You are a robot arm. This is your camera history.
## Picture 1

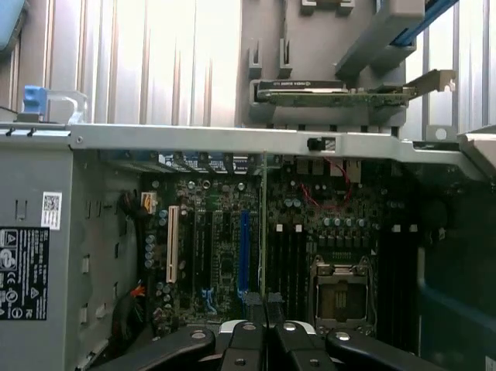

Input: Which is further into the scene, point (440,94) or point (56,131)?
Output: Point (440,94).
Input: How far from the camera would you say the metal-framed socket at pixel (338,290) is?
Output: 14.1 inches.
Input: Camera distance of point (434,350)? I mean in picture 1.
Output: 13.0 inches.
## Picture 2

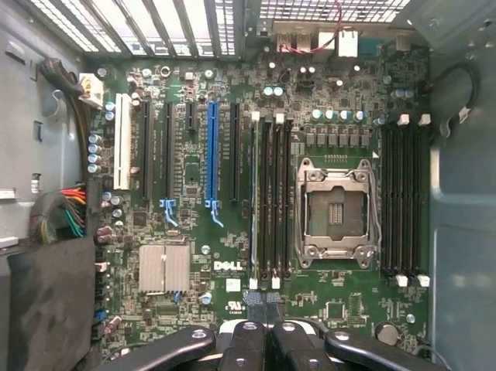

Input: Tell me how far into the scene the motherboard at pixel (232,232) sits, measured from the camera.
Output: 11.3 inches.
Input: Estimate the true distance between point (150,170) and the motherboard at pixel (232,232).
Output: 3.8 inches.
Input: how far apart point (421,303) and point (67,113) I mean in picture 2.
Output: 14.6 inches.
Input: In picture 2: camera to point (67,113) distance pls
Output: 10.4 inches.
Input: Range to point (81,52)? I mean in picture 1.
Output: 14.7 inches.
